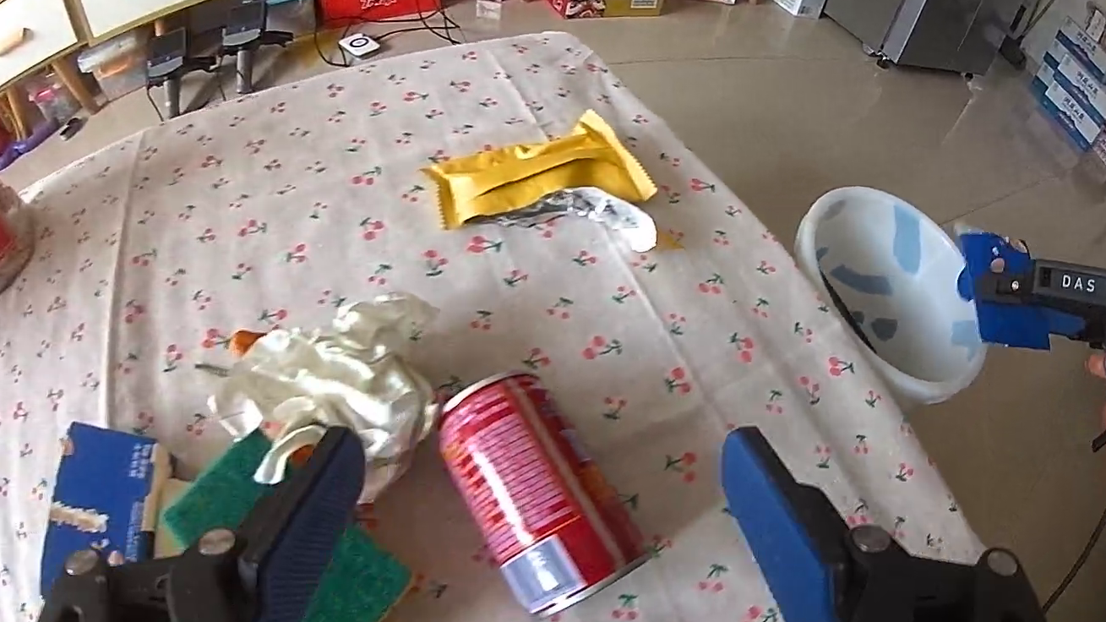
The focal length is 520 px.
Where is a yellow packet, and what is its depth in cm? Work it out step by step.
Location: (538, 172)
Endpoints: (430, 182), (632, 154)
Size in the image = √((632 − 430)² + (182 − 154)²) = 204 px
Actual size ≈ 12.5 cm
Distance = focal length × actual size / size in the image = 520 × 12.5 / 204 = 31.9 cm
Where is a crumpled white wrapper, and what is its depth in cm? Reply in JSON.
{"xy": [335, 375], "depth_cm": 18.8}
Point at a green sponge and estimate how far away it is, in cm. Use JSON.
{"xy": [344, 586], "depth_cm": 15.4}
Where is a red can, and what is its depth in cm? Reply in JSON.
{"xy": [538, 485], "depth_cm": 16.6}
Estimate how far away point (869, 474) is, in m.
0.226
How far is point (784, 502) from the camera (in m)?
0.081
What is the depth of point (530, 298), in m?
0.267
